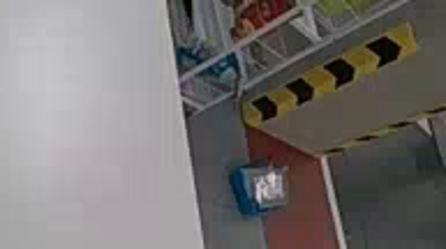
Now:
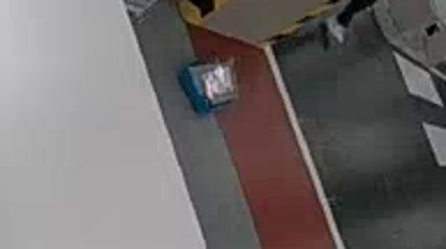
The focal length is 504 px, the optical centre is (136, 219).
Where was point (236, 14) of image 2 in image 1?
[297, 124]
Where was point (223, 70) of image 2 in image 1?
[275, 176]
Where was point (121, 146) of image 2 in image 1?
out of view
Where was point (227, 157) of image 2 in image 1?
out of view
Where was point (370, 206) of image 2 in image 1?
out of view
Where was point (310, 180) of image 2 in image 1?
out of view
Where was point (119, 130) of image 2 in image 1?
out of view
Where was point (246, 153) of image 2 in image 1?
out of view
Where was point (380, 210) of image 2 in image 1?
out of view
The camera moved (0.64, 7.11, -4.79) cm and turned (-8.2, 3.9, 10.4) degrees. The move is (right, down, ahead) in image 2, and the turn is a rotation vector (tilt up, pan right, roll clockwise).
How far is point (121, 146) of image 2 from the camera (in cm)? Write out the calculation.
Same point in image 1: out of view, so can't triangulate
Estimated depth ≈ 51.8 cm
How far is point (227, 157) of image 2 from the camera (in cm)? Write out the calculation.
Same point in image 1: out of view, so can't triangulate
Estimated depth ≈ 233.0 cm
